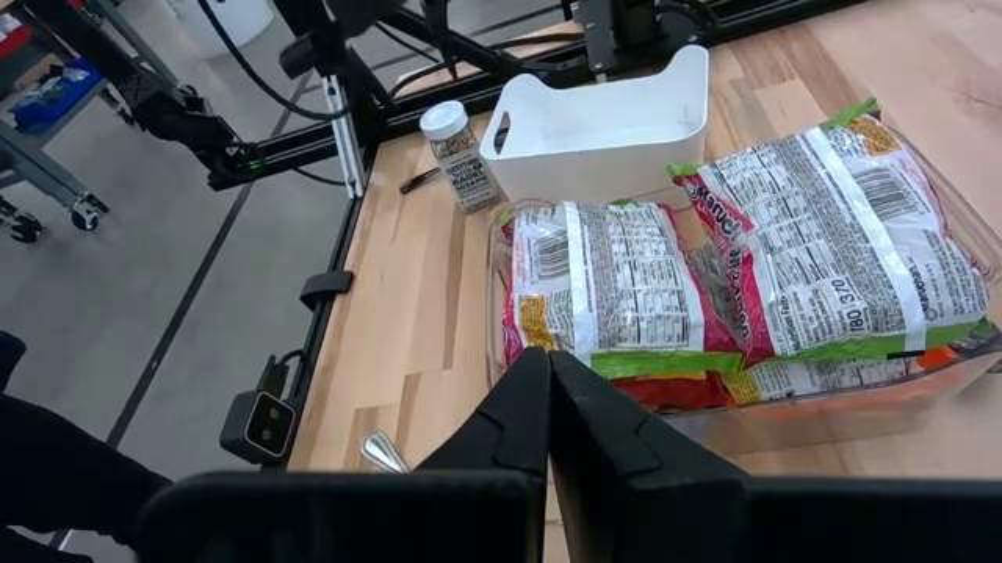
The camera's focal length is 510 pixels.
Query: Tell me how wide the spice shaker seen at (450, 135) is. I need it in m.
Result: 0.037
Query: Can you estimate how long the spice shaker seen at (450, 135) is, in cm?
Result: 10.8
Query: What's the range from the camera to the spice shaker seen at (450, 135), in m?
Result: 0.468
